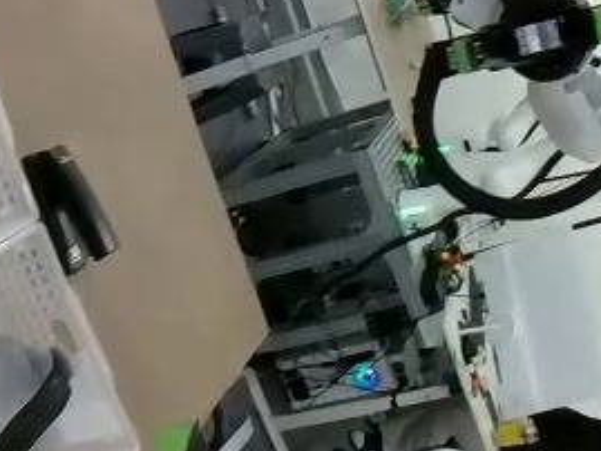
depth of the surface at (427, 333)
The image puts the surface at (427, 333) at a depth of 2.92 meters.

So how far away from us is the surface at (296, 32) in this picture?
The surface at (296, 32) has a depth from the camera of 4.10 meters.

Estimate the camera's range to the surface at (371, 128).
The surface at (371, 128) lies at roughly 2.76 meters from the camera.

